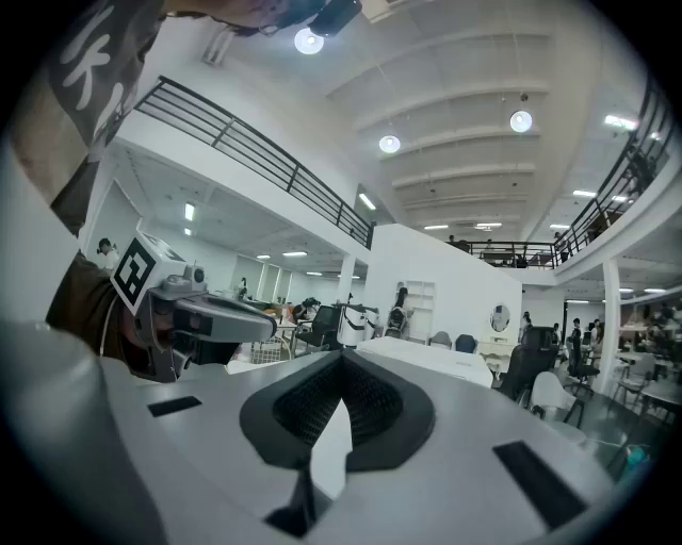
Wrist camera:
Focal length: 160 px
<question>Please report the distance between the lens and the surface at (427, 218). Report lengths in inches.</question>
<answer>about 273.2 inches</answer>
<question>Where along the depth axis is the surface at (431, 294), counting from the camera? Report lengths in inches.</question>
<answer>about 136.4 inches</answer>
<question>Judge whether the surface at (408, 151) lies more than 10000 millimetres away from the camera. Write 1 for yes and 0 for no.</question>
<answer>0</answer>
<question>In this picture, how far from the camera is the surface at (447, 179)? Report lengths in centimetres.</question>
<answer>about 473.8 centimetres</answer>
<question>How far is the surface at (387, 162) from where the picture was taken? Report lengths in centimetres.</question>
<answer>about 488.5 centimetres</answer>
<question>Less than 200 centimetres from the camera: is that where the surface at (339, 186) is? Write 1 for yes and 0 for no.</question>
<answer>0</answer>
